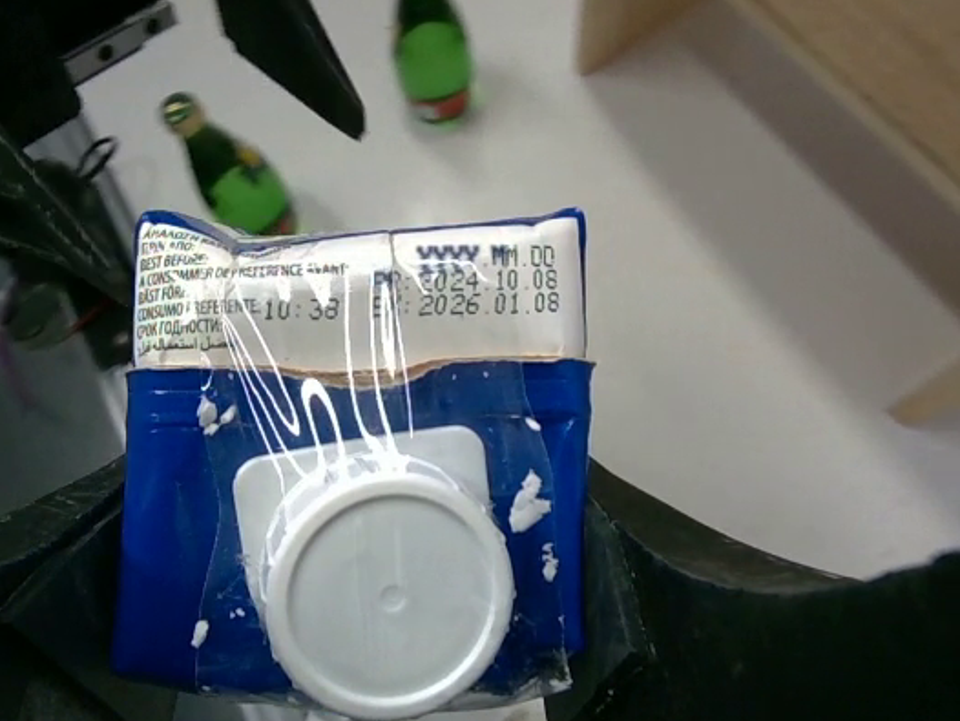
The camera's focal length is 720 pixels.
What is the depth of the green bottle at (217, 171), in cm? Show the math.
Actual size ≈ 5.2 cm
Opposite edges: (197, 185), (254, 149)
Apparent size = √((254 − 197)² + (185 − 149)²) = 67 px
Depth = focal length × actual size / apparent size = 720 × 5.2 / 67 = 55.9 cm
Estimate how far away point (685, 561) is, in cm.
7.0
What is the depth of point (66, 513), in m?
0.088
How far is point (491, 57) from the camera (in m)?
0.677
